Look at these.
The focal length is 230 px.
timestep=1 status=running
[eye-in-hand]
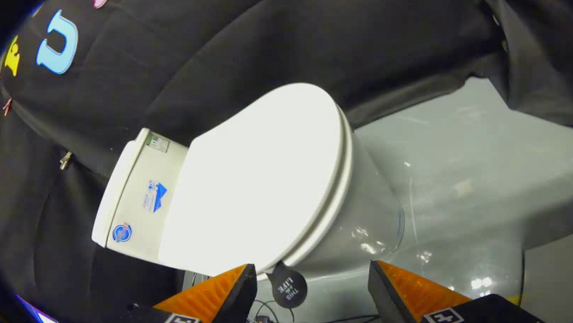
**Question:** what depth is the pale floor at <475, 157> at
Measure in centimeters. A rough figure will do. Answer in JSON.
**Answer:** {"result_cm": 41}

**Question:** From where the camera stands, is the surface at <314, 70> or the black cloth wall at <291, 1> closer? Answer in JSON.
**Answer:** {"result": "black cloth wall at <291, 1>"}

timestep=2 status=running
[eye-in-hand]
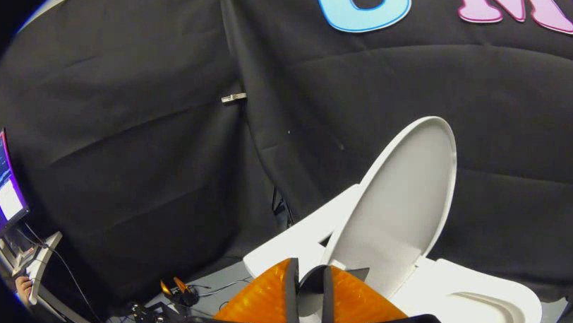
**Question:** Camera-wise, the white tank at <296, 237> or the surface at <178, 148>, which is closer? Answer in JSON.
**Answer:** {"result": "white tank at <296, 237>"}

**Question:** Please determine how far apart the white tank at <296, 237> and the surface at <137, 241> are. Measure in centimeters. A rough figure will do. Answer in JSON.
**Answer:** {"result_cm": 86}

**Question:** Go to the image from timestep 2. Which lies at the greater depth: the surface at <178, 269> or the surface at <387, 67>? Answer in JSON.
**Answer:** {"result": "surface at <178, 269>"}

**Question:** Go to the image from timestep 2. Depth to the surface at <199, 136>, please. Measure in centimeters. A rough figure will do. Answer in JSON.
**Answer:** {"result_cm": 98}

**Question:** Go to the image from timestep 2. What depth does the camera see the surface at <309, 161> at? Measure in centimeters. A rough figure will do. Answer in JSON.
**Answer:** {"result_cm": 106}

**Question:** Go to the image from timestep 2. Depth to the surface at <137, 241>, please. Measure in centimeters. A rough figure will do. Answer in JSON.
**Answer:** {"result_cm": 86}

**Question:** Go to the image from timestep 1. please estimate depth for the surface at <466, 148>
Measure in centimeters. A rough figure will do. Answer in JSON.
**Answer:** {"result_cm": 44}

